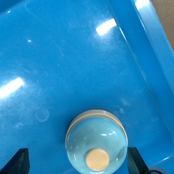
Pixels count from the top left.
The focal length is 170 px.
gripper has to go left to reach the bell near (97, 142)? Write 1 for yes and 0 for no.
0
